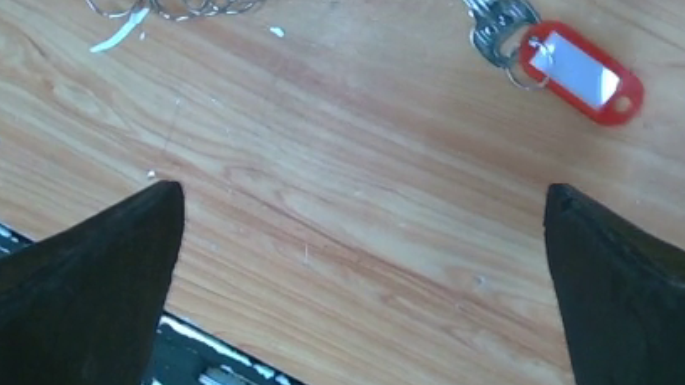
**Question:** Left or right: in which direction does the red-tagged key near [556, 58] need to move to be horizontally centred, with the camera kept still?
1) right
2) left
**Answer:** 2

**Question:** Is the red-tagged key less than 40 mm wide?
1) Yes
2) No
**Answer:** 1

